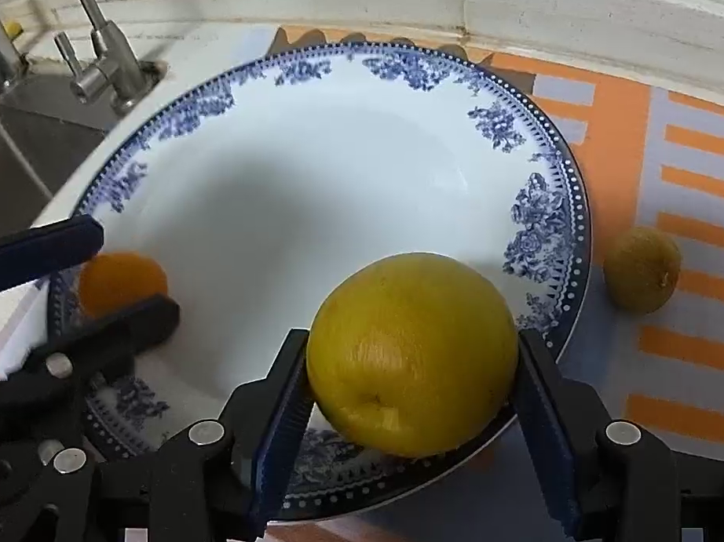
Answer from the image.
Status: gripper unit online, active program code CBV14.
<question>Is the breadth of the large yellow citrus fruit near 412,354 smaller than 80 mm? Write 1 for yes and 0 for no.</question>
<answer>1</answer>
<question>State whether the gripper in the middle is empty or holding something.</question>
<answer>Holding something</answer>
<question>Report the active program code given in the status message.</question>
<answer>The active program code is CBV14.</answer>
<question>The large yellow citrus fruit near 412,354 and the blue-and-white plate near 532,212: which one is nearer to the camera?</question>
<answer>The large yellow citrus fruit.</answer>
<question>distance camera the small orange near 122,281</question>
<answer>146 mm.</answer>
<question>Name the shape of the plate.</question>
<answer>Round</answer>
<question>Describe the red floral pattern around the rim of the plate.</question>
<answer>The floral pattern on the rim is blue, not red.</answer>
